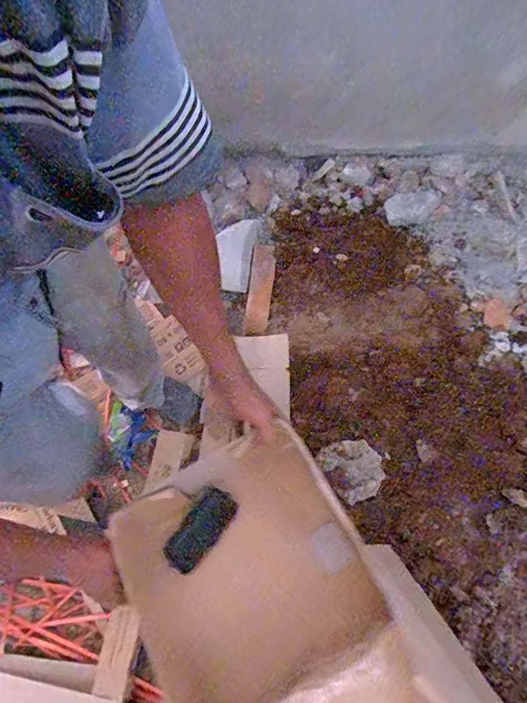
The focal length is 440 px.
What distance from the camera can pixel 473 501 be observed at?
0.960m

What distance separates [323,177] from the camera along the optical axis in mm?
1278

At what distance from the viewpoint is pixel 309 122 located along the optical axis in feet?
3.935

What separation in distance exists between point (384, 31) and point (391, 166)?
374mm

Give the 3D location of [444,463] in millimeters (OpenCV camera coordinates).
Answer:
(402, 248, 982)

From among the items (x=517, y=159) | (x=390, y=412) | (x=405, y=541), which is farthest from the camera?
(x=517, y=159)

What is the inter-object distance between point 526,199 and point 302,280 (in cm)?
65.5

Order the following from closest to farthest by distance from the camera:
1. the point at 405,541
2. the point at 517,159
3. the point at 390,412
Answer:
the point at 405,541 → the point at 390,412 → the point at 517,159

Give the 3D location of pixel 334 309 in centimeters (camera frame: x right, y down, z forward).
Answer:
(18.7, -11.0, 117.5)

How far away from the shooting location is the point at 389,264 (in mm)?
1259

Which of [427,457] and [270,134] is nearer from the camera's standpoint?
[427,457]

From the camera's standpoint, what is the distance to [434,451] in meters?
0.997

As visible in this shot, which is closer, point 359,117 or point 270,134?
point 359,117

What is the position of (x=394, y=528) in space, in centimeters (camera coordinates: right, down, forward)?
(27.5, 37.2, 93.1)

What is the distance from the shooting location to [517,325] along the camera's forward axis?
3.900 ft

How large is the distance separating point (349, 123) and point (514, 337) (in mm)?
714

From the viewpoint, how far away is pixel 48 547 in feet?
3.316

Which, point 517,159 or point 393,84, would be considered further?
point 517,159

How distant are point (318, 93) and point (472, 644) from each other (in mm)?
1288

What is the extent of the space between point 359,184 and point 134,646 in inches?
49.96

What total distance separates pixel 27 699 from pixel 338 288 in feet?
3.836

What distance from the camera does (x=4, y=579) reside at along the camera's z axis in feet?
3.203

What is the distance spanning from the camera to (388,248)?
1262mm
